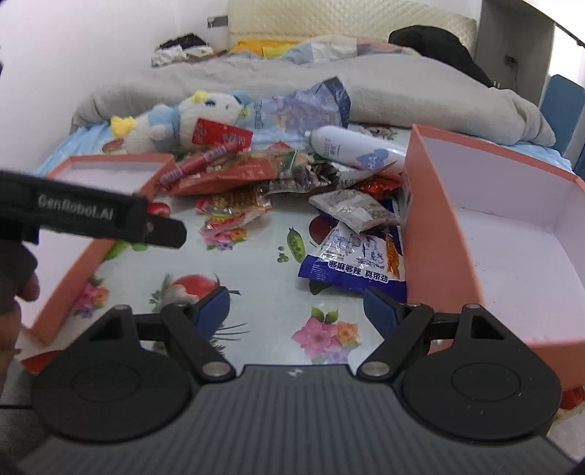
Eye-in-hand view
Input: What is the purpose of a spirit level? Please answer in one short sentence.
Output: A spirit level shows whether a surface is perfectly horizontal or vertical.
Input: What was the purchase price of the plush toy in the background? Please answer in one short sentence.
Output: The price of the plush toy cannot be determined from the photo.
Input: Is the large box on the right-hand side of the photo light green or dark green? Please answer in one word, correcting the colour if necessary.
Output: Pink.
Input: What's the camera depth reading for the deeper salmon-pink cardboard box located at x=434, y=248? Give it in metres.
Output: 0.191
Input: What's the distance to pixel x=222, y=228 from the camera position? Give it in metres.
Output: 0.323
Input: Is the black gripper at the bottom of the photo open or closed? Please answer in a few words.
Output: It is open.
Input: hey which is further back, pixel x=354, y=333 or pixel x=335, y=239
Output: pixel x=335, y=239
